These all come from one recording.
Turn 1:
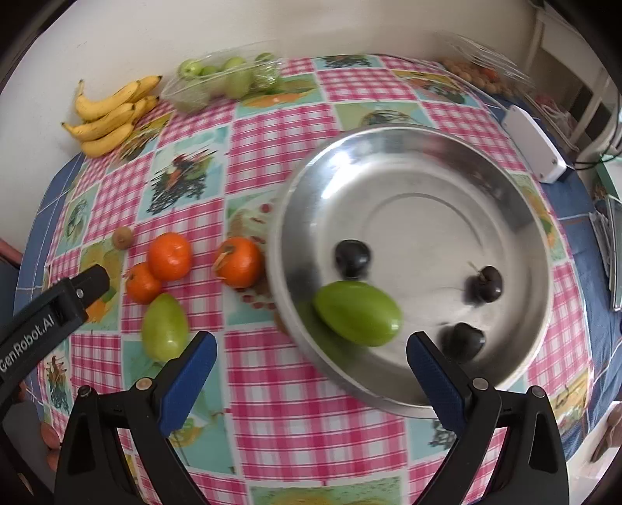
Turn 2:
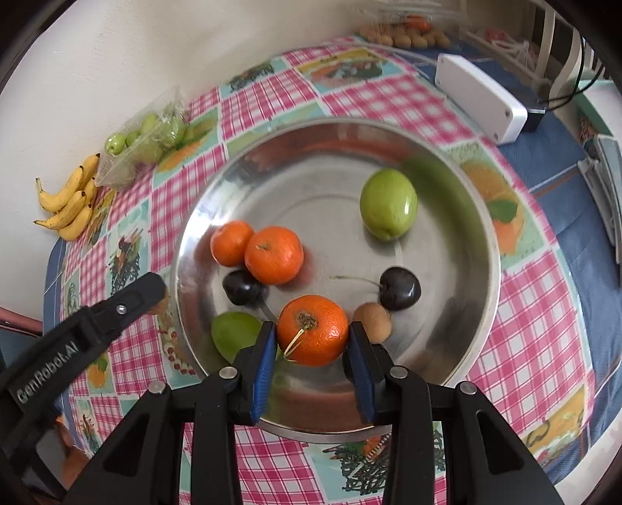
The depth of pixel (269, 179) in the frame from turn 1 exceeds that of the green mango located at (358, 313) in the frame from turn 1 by 7.6 centimetres.
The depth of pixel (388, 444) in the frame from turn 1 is 12.6 centimetres.
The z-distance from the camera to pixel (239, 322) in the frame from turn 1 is 16.9 centimetres.
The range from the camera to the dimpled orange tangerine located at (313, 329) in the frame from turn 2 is 10.7 centimetres.
